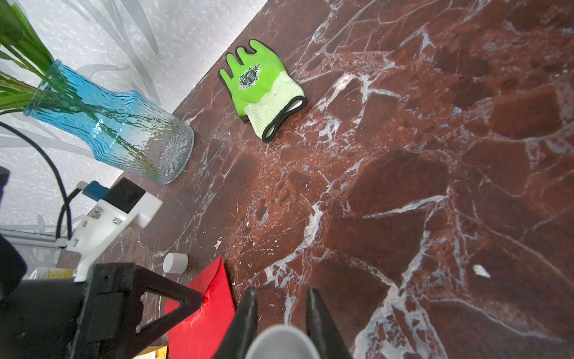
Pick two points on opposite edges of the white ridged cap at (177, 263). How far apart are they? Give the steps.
True size ~ 3.1 cm
Edges: (163, 262), (187, 264)
Size in pixels = sqrt((187 - 163)**2 + (264 - 262)**2) = 24 px
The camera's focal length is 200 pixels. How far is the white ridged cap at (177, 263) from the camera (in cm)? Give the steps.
Depth = focal length * true size / size in pixels = 200 * 3.1 / 24 = 25.8 cm
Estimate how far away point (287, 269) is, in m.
0.194
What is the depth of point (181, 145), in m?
0.371
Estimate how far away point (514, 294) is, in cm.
11.2
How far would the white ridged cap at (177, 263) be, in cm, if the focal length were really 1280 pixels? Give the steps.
Depth = focal length * true size / size in pixels = 1280 * 3.1 / 24 = 165.3 cm
